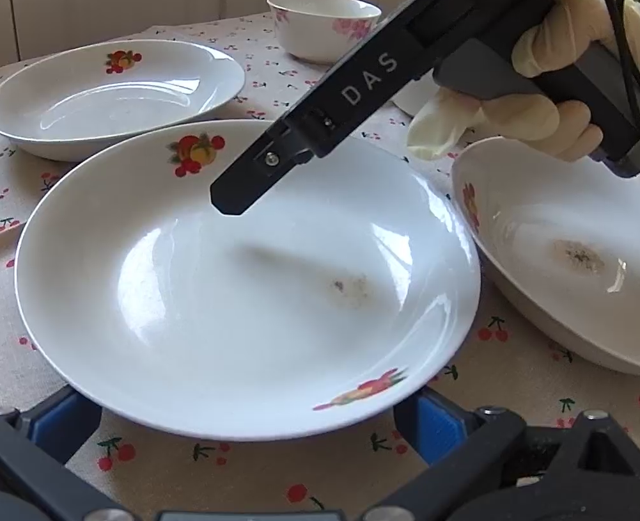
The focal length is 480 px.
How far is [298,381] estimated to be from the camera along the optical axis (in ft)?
0.526

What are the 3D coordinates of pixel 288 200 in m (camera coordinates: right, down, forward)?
(-0.015, -0.030, 0.233)

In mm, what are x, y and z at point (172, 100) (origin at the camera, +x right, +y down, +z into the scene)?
(-109, -122, 335)

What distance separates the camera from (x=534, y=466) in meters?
0.087

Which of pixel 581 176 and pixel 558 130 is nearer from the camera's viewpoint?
pixel 558 130

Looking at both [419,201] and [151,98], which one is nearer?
[419,201]

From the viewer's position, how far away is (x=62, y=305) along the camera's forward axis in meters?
0.153

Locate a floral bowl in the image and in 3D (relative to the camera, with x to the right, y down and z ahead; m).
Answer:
(325,24), at (0.010, -0.205, 0.381)

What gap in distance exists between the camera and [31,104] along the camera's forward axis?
0.949 feet

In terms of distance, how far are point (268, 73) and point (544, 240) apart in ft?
0.887

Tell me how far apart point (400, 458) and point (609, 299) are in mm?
149

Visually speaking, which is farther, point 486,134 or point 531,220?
point 486,134

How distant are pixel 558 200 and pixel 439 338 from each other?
17.7 centimetres

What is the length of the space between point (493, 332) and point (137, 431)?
0.149 m

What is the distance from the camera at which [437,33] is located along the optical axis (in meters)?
0.132

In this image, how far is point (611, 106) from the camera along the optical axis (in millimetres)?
172

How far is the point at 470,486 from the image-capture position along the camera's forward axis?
71 mm

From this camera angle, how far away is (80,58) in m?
0.328
